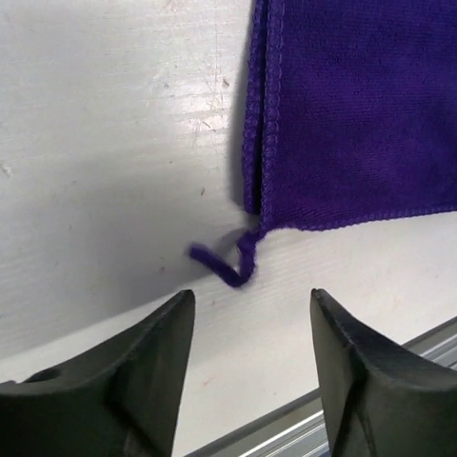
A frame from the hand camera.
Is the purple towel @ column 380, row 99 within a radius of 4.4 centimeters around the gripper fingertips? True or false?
false
